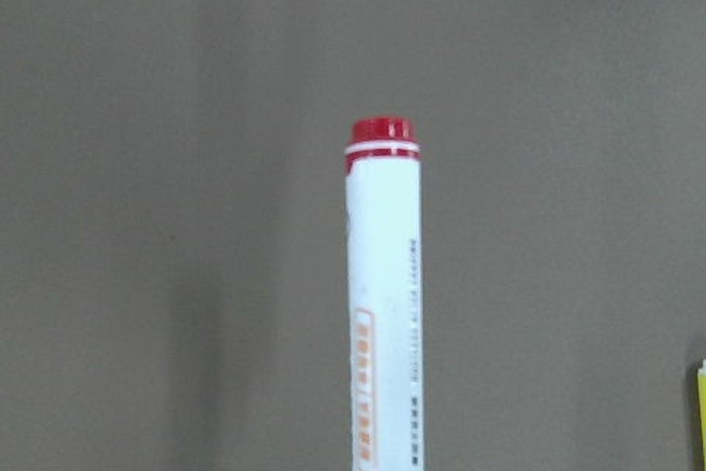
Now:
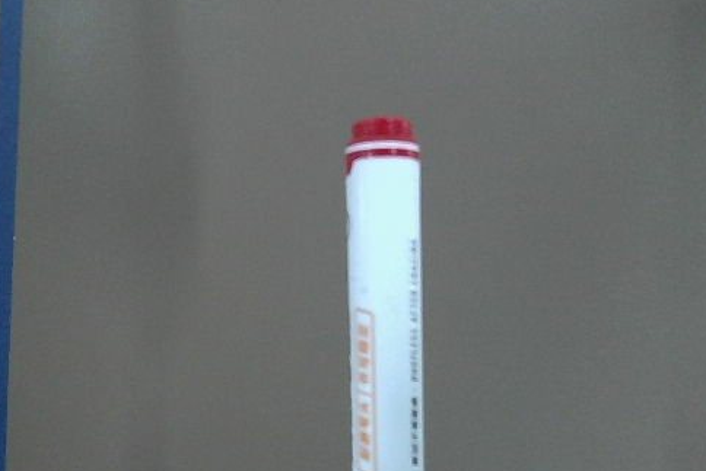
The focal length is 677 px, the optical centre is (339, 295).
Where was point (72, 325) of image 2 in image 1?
out of view
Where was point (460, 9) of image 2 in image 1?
out of view
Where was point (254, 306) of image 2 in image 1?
out of view
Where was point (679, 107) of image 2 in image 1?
[558, 69]
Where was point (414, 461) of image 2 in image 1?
moved
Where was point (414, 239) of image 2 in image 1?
moved
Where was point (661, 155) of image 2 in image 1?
[531, 128]
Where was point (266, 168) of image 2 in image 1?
[19, 103]
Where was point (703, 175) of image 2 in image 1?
[583, 158]
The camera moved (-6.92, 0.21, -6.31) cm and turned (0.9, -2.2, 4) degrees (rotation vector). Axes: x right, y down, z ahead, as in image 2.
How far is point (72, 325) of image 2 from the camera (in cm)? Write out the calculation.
Match in image 1: out of view, so can't triangulate
Depth by eye ≈ 28.9 cm
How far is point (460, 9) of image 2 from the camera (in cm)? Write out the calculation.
Match in image 1: out of view, so can't triangulate
Depth by eye ≈ 29.3 cm
